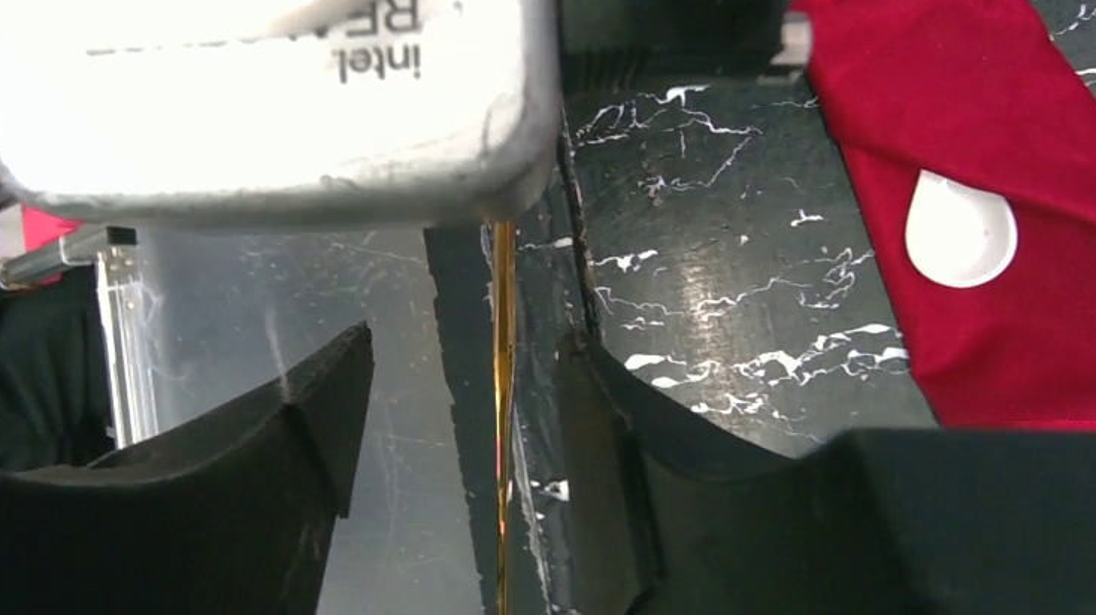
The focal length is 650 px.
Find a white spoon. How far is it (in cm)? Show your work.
Location: (960, 220)
Edge pixels: (943, 285), (975, 190)
Apparent size = √((975 − 943)² + (285 − 190)²) = 100 px
Real size ≈ 4.7 cm
Depth = focal length × real size ÷ apparent size = 650 × 4.7 ÷ 100 = 30.6 cm
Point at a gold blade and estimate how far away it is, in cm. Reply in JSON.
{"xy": [503, 518], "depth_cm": 45.2}
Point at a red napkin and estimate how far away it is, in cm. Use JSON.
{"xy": [956, 96], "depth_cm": 30.5}
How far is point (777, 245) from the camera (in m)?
0.37
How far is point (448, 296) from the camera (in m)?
0.48
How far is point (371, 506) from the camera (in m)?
0.53
